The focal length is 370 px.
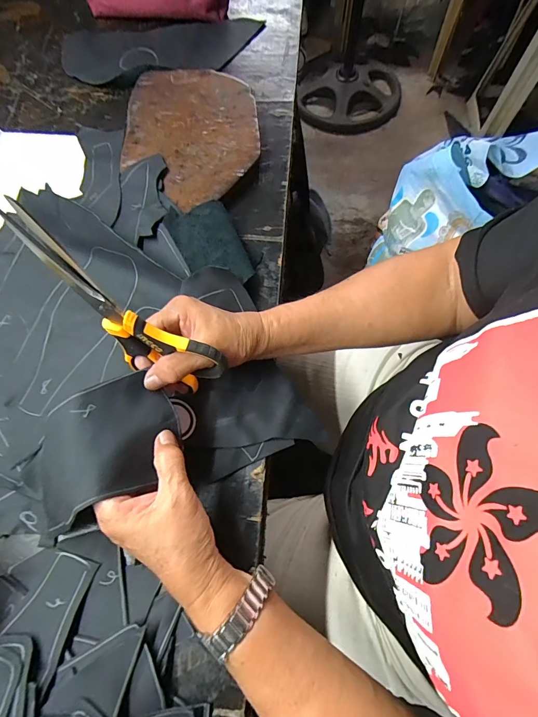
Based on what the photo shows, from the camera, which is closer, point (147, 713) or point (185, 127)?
point (147, 713)

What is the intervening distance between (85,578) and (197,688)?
122 millimetres

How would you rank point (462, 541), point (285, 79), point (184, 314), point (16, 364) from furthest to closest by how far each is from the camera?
point (285, 79), point (16, 364), point (184, 314), point (462, 541)

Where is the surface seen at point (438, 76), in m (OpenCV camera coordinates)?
(0.708, -1.181, 1.545)

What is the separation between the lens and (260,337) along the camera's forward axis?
0.34 meters

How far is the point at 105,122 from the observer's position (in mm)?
526

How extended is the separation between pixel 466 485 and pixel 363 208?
1.35 meters

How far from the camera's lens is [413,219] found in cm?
53.9

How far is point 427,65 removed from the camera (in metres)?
1.64

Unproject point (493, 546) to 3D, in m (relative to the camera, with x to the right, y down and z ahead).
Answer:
(0.111, 0.093, 0.184)

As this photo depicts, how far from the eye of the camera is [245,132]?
0.49 metres

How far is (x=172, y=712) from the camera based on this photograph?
0.27 metres

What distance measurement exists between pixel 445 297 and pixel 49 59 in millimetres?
700

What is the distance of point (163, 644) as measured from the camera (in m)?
0.29

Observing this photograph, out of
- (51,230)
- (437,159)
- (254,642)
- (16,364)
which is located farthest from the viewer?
(437,159)

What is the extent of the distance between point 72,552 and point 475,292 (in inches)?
15.81

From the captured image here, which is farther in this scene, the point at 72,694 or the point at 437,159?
the point at 437,159

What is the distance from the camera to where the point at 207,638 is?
0.827 feet

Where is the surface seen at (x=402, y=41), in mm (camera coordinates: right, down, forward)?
(574, -1364, 1589)

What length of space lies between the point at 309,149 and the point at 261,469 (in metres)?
1.48

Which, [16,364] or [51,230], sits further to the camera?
[51,230]

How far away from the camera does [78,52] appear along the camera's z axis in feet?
1.94

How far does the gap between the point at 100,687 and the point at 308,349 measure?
308 mm
